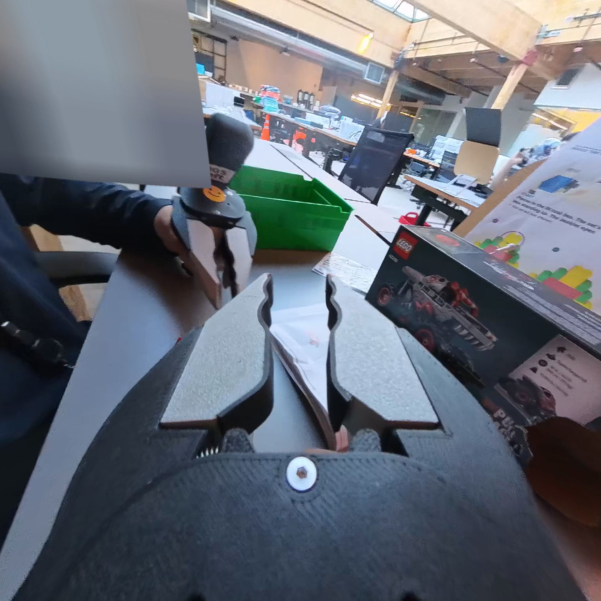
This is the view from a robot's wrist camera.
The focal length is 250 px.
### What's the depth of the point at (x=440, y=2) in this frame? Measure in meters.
Approximately 4.383 m

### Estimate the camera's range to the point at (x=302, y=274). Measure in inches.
Approximately 17.9 in

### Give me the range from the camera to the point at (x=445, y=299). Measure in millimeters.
Approximately 289 mm

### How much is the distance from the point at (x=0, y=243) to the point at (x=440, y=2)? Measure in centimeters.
Approximately 712.2 cm

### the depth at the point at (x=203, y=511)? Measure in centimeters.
Approximately 4.5 cm

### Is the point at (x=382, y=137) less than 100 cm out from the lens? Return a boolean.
False

